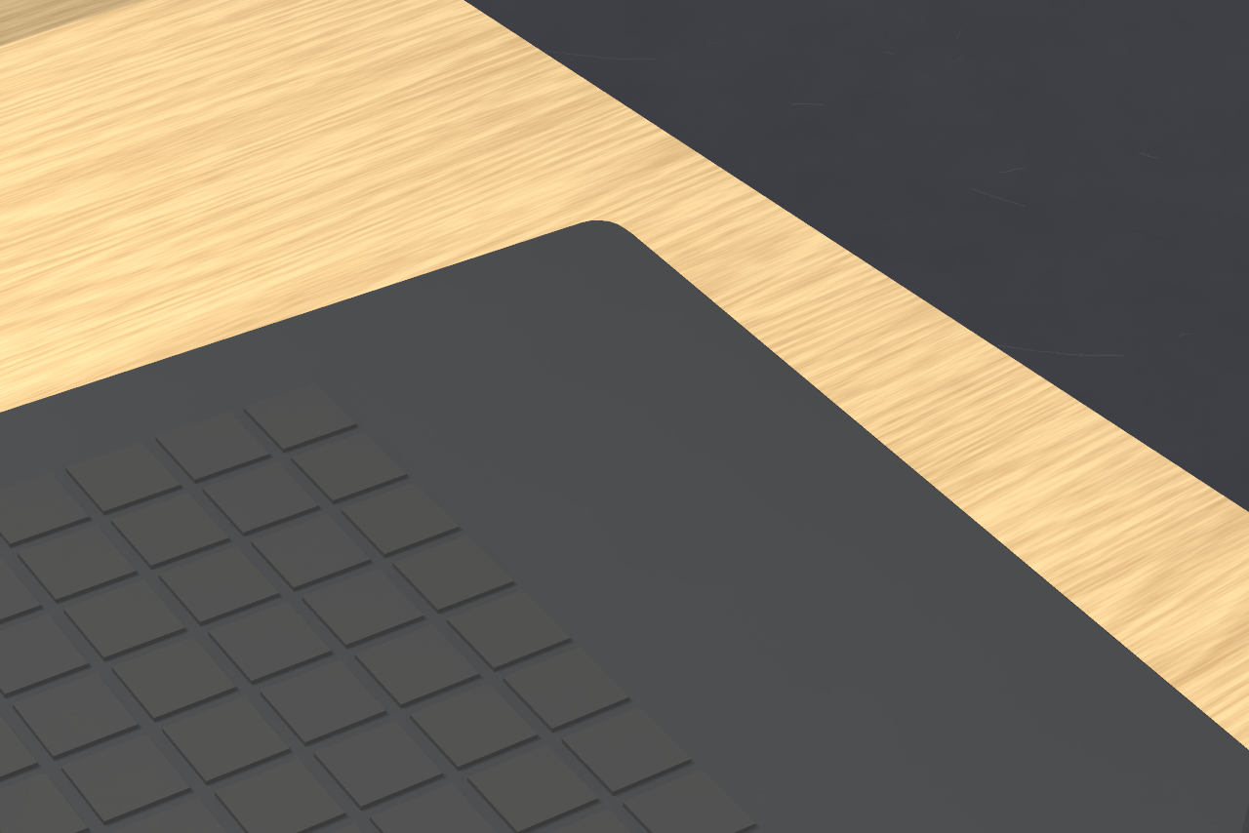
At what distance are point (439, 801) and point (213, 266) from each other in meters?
0.193

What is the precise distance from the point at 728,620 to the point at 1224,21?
5.115ft

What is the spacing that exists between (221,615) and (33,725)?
4.3cm

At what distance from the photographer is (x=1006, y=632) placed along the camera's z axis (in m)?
0.615

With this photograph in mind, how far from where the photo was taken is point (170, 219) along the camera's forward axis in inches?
29.28

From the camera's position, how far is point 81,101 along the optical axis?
0.783m

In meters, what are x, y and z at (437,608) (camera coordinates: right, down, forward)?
(-0.034, 0.034, 0.614)

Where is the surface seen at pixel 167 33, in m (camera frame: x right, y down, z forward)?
(-0.109, -0.091, 0.810)

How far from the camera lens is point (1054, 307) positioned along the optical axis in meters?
1.842

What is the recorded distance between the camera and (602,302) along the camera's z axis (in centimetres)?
69.7

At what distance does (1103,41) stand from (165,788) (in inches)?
62.28

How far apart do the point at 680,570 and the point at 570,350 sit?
7.3cm

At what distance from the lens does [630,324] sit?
2.268ft

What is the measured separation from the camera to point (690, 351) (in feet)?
2.245

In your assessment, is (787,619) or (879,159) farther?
(879,159)

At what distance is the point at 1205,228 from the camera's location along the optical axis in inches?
75.28

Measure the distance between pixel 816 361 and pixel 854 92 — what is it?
1330 mm

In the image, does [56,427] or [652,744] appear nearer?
[652,744]

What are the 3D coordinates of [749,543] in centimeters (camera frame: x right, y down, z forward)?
(2.3, 2.4, 63.4)

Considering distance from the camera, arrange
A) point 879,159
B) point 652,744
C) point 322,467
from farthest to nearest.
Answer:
1. point 879,159
2. point 322,467
3. point 652,744

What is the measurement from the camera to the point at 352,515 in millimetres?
635

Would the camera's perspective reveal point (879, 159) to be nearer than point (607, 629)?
No

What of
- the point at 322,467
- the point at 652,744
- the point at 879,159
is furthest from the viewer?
the point at 879,159
